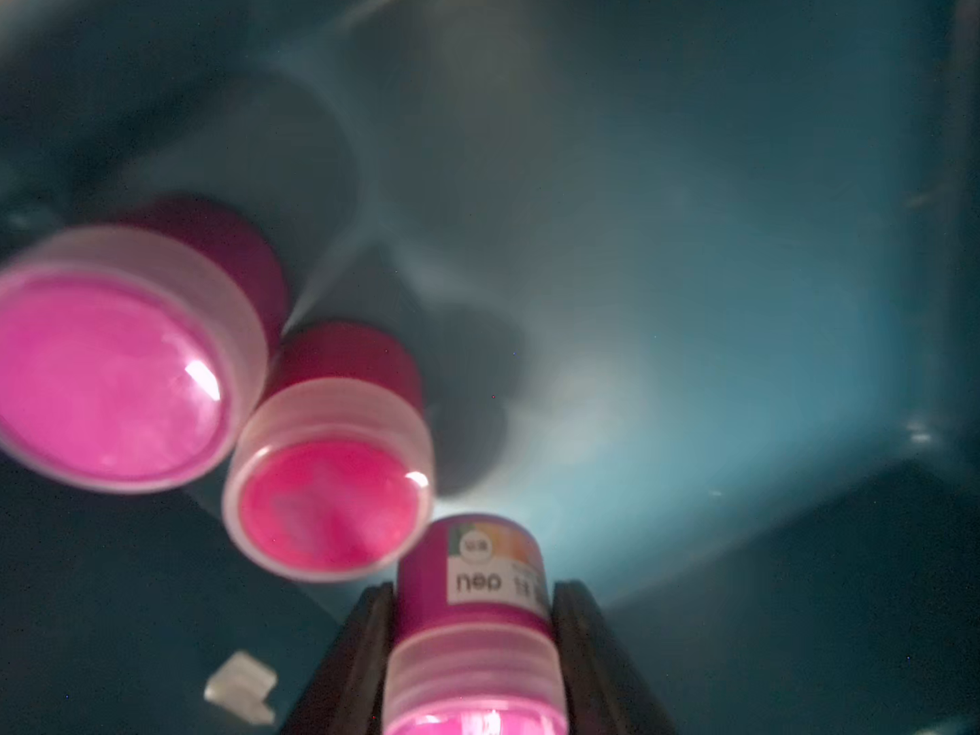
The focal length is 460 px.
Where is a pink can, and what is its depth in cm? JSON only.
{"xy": [475, 679], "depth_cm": 6.9}
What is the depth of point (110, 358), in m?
0.058
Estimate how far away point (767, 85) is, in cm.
9.4
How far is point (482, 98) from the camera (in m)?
0.085
